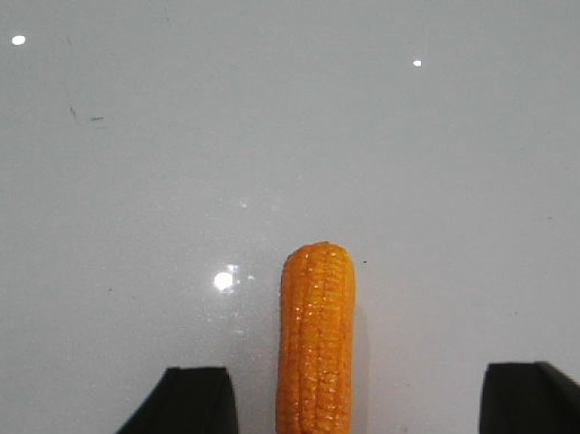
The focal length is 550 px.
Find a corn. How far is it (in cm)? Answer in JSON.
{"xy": [317, 281], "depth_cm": 30.6}
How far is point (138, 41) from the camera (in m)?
0.488
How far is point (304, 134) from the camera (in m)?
0.431
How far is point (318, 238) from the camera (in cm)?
37.6
